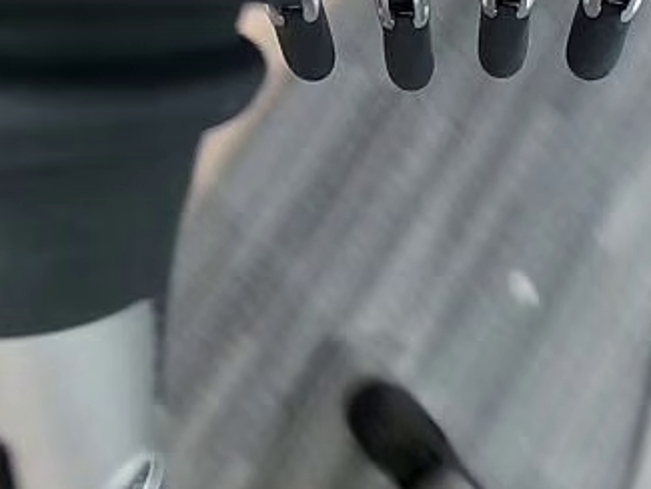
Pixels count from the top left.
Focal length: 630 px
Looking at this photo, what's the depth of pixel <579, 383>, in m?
0.590 meters

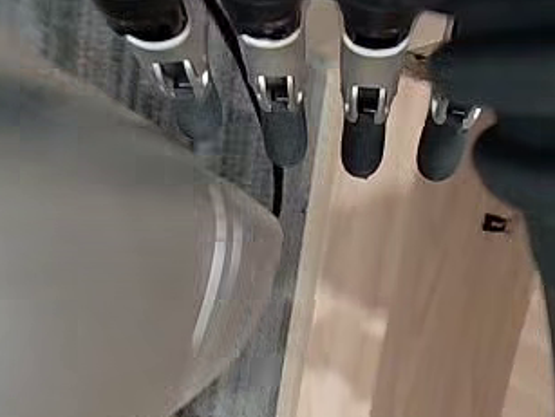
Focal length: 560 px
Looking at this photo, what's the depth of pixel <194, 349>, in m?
0.137 meters

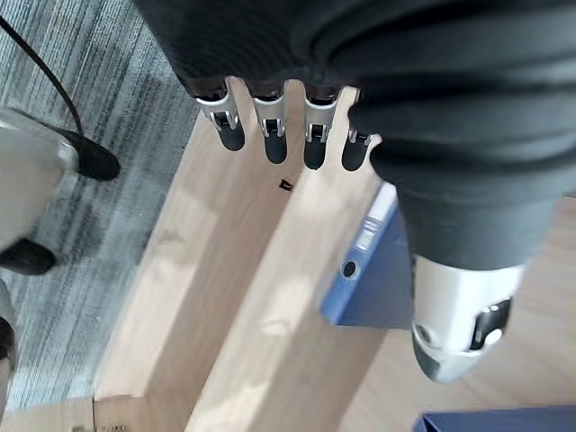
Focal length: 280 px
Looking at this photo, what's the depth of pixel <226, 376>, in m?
0.339 meters

